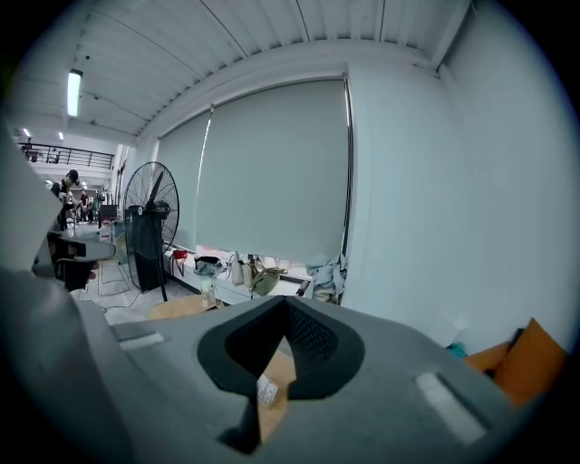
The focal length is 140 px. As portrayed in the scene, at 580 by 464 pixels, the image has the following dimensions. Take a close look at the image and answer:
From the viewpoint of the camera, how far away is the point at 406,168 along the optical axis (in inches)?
28.41

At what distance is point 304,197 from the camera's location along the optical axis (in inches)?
46.24

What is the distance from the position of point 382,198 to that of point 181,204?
2.295 metres

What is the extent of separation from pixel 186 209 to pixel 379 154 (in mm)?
2195

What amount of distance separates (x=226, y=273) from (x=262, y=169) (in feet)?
3.668

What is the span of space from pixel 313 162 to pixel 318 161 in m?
0.048

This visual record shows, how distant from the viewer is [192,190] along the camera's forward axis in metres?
1.546

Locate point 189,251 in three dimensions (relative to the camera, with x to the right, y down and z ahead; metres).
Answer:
(-1.399, 0.299, 1.691)

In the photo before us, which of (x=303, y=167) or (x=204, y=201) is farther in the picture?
(x=204, y=201)

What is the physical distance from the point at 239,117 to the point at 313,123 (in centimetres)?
87.0

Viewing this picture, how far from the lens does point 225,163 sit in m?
1.363

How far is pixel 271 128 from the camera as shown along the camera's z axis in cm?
118.4

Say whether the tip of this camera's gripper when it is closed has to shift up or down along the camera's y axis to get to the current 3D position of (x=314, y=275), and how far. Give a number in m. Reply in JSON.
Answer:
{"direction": "down", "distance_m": 0.268}

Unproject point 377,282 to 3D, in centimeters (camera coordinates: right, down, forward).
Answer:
(62.4, 36.6, 83.6)

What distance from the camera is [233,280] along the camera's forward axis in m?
1.171

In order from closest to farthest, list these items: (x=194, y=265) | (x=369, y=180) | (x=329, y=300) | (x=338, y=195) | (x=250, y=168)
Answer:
(x=369, y=180)
(x=329, y=300)
(x=338, y=195)
(x=250, y=168)
(x=194, y=265)

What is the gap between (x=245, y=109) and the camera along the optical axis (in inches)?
48.86

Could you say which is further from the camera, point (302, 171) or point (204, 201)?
point (204, 201)

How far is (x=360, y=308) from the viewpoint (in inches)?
34.65

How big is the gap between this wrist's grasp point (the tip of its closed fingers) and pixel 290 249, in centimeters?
116.3

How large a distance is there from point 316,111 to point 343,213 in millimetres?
999

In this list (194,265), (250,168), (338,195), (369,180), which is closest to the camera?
(369,180)

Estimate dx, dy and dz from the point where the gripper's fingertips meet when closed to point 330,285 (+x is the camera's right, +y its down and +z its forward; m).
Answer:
(0.289, 0.324, 0.767)

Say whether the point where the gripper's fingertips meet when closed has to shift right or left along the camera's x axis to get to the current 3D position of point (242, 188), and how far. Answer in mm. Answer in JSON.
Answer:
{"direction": "left", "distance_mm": 465}

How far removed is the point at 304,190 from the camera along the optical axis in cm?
117.1

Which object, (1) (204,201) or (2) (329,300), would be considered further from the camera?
(1) (204,201)

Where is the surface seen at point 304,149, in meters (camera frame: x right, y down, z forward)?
(0.145, -0.731, 1.126)
